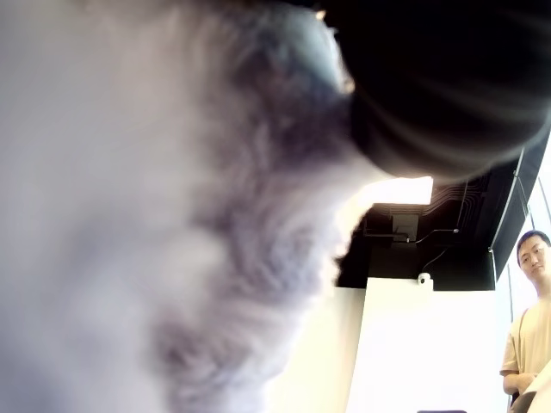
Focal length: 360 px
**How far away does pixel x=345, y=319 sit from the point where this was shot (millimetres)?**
approximately 3481mm

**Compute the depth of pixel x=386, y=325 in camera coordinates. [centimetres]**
approximately 315.5cm

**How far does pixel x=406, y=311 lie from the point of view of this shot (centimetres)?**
approximately 322.2cm

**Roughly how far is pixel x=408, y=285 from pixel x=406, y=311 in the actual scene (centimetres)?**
approximately 29.3cm

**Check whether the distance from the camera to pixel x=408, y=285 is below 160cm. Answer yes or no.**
no

